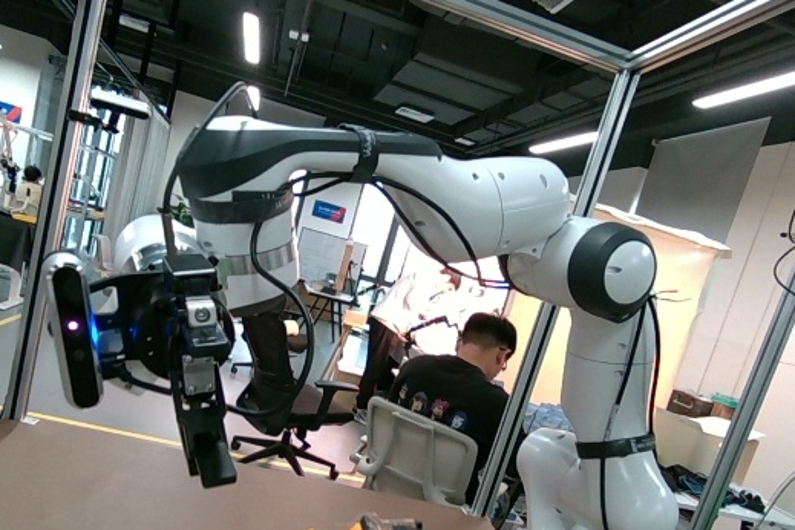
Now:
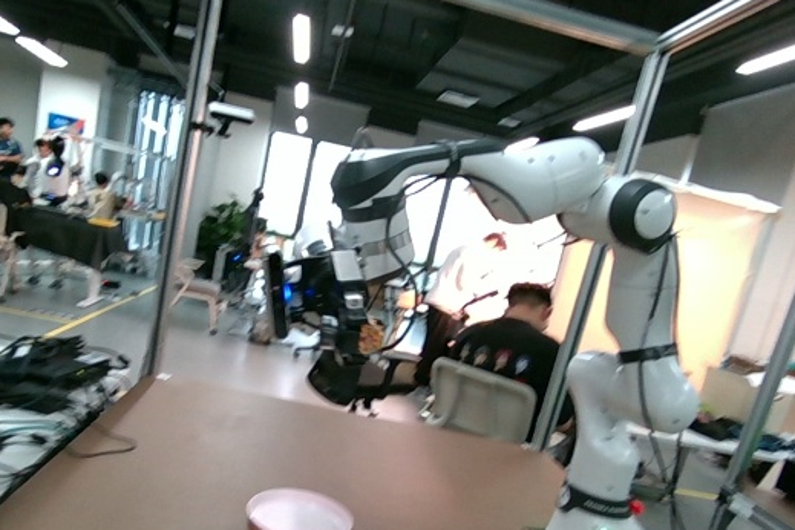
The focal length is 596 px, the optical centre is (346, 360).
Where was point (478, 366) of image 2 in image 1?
[416, 411]
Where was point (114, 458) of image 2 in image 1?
out of view
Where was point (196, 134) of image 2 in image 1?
[77, 125]
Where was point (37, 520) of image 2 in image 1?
out of view
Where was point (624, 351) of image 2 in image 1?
[583, 442]
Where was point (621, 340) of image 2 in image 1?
[579, 428]
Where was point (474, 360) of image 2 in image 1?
[411, 405]
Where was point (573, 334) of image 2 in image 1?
[522, 384]
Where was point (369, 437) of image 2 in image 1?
[279, 503]
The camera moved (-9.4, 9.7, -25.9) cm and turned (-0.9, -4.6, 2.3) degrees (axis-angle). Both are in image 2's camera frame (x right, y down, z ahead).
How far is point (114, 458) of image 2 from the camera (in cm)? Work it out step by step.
In image 1: out of view, so can't triangulate
Depth: about 112.8 cm
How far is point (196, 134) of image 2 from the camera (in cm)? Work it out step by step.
In image 1: (77, 125)
Lens distortion: small
Corrected for the turn = (77, 125) rotated by (0.9, 4.6, -2.3) degrees = (122, 132)
Disparity in x = 122 - 196 = -74 px
Pixels from centre = 122 - 346 = -224 px
Depth = (focal length * move right - pixels from centre * move ahead) / disparity = (596 * (-9.4) - (-224) * (-25.9)) / (-74) = (-5602.4 - 5801.6) / (-74) = -11404 / (-74) = 154.1 cm
